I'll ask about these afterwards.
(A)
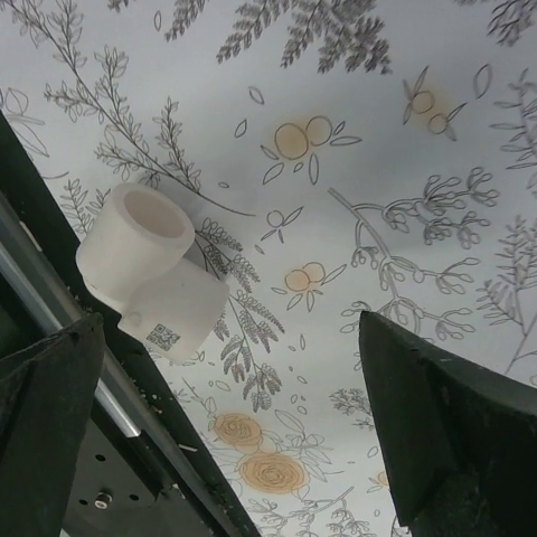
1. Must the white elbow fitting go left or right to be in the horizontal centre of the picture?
Right.
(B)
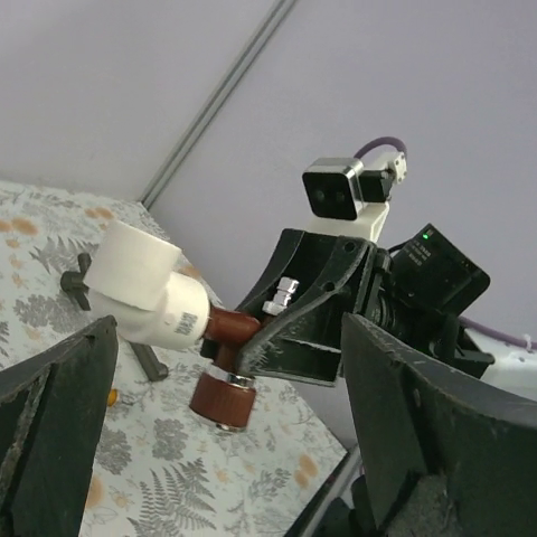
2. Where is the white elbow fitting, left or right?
Left.
